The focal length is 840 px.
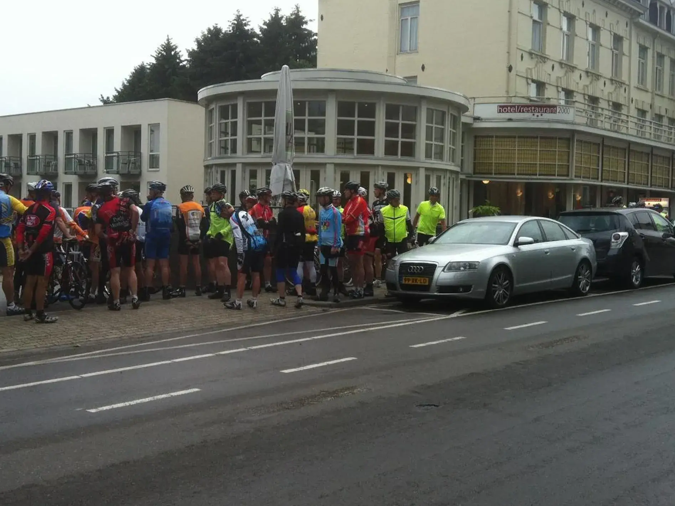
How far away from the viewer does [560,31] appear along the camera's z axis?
1497 inches

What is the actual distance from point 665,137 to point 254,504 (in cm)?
4122

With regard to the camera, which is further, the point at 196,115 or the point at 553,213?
the point at 196,115

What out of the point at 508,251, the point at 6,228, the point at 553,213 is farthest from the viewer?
the point at 553,213

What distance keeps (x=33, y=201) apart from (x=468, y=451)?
8.06 metres

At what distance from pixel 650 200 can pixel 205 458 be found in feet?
130

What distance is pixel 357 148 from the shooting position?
27.2 m

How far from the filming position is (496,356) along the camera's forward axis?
920 cm

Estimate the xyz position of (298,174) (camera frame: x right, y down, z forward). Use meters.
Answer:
(-1.26, -2.56, 27.38)

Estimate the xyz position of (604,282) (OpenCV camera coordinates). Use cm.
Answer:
(593, 65, 1862)

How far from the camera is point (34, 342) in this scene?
985 centimetres

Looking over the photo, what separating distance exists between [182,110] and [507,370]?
3736cm

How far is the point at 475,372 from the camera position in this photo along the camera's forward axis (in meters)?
8.35

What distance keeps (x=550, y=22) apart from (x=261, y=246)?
93.7ft

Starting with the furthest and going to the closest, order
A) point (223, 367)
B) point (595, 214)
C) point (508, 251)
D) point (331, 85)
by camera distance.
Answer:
point (331, 85)
point (595, 214)
point (508, 251)
point (223, 367)

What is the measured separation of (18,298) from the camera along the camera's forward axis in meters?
12.1

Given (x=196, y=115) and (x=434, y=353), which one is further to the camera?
(x=196, y=115)

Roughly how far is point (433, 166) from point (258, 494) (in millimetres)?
24135

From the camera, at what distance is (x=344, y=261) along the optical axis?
15303 mm

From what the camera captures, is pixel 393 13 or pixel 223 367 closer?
pixel 223 367

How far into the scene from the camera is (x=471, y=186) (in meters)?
33.6

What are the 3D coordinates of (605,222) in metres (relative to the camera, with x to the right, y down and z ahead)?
(5.50, -0.62, 17.19)

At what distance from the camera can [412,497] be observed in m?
4.79
